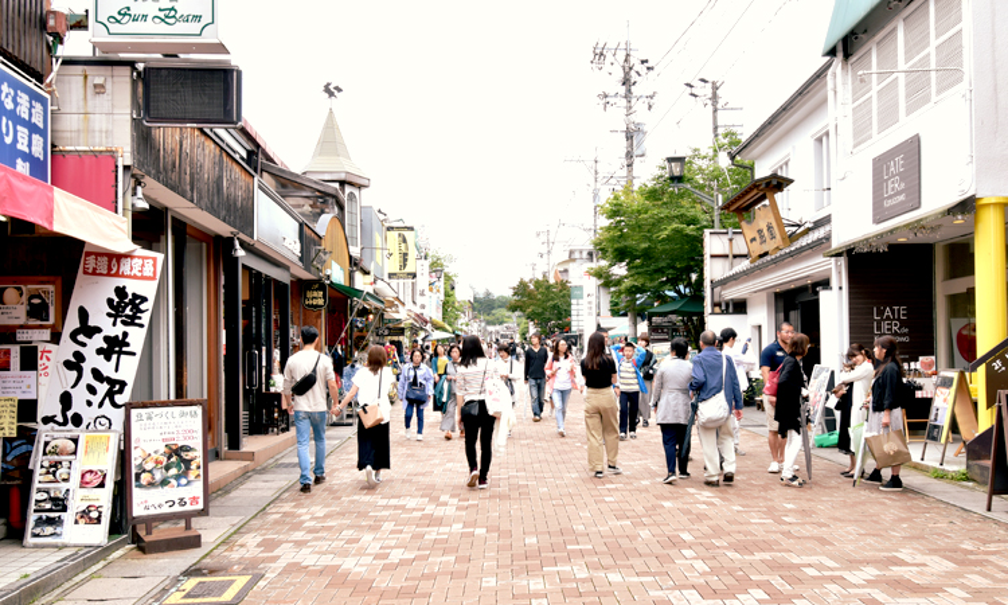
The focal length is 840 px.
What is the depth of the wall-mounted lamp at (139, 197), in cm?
752.3
